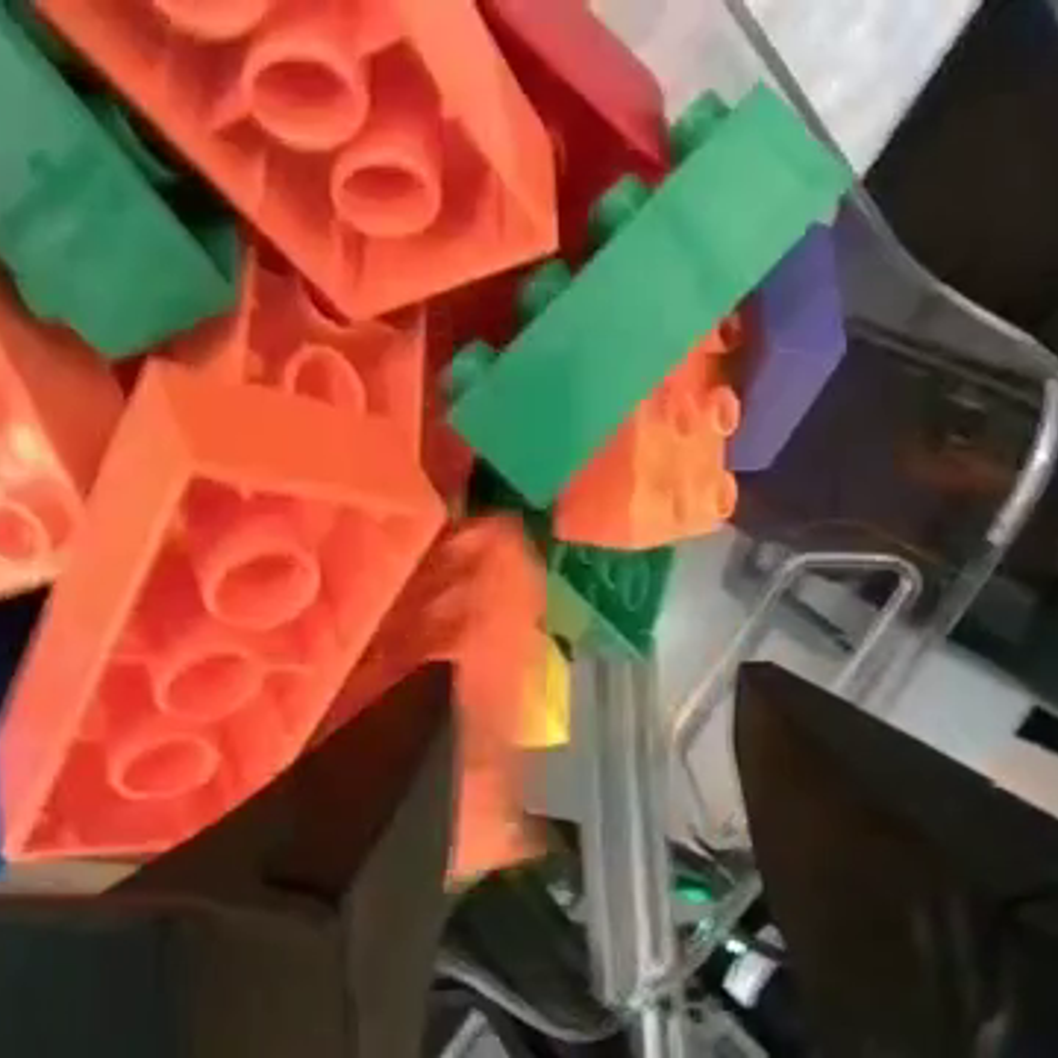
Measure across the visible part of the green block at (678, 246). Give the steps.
Physical span ≈ 6.4 cm
Edges: (477, 451), (801, 123)
Apparent span = √((801 − 477)² + (451 − 123)²) = 461 px
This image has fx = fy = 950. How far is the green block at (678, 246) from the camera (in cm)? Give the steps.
Distance = focal length × physical span ÷ apparent span = 950 × 6.4 ÷ 461 = 13.2 cm
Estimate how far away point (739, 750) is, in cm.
10.1
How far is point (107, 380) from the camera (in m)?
0.125
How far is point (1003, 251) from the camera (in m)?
0.587
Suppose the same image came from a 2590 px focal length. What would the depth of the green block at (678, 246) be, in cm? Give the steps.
Distance = focal length × physical span ÷ apparent span = 2590 × 6.4 ÷ 461 = 36.0 cm
